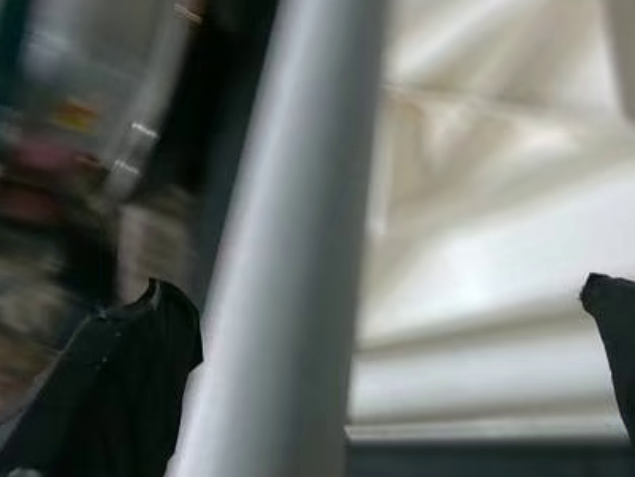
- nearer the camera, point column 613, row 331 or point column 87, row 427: point column 87, row 427
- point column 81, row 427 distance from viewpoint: 7.0 cm
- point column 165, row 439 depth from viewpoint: 9.0 cm
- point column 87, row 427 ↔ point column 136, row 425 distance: 1.2 cm
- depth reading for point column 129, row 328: 8.3 cm
